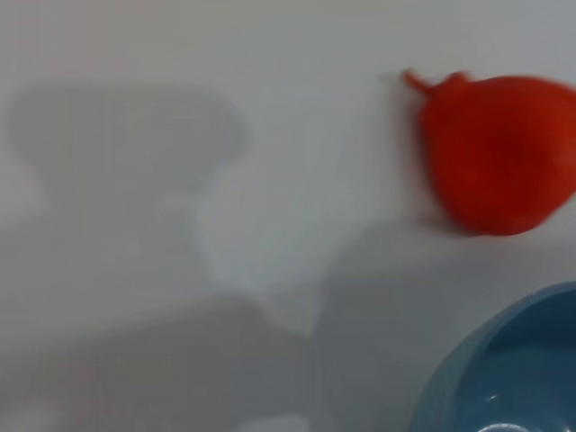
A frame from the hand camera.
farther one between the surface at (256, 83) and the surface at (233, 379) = surface at (256, 83)
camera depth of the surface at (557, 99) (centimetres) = 28.0
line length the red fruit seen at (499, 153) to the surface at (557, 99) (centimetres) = 3.7
